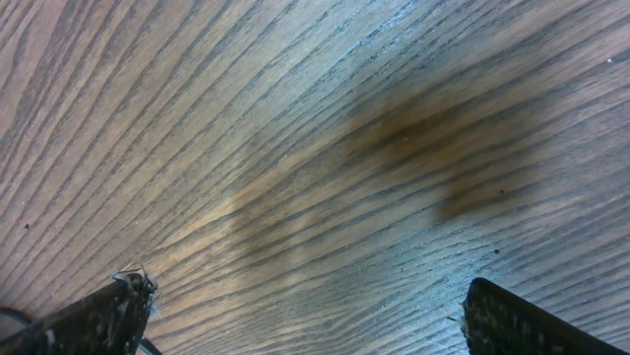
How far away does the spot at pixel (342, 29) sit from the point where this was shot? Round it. 11 centimeters or so.
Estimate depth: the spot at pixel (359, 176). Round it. Roughly 13 centimeters from the viewpoint.
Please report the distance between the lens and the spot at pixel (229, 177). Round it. I'd estimate 14 centimeters.
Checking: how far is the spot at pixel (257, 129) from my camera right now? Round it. It's about 13 centimeters away.
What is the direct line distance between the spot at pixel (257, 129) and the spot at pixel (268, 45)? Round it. I get 3 centimeters.
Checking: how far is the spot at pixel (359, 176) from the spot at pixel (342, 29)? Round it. Just about 5 centimeters.
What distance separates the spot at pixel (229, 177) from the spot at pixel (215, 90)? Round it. roughly 4 centimeters
